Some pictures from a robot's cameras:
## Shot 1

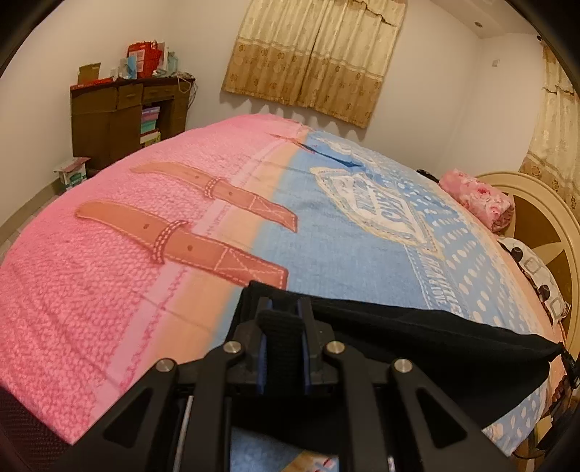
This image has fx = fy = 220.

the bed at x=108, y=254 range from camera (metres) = 0.166
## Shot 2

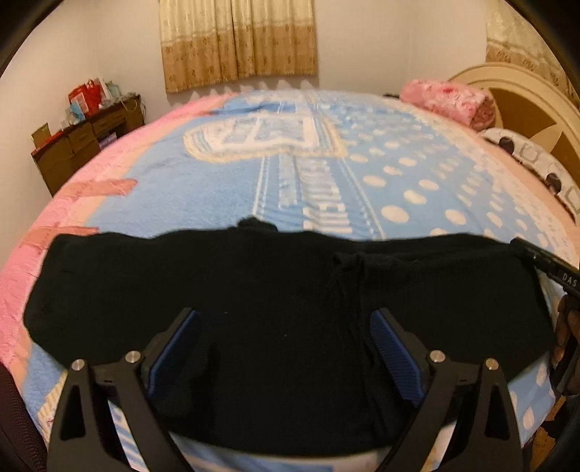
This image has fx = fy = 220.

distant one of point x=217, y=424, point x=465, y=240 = point x=465, y=240
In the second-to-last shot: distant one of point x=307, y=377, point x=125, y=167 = point x=125, y=167
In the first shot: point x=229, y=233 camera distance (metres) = 0.247
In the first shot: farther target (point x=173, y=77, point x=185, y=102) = point x=185, y=102
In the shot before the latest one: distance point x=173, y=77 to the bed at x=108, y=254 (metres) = 2.081
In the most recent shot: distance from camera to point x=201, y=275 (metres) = 0.154
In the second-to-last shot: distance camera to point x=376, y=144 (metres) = 1.994
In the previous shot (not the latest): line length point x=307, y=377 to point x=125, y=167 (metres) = 0.384
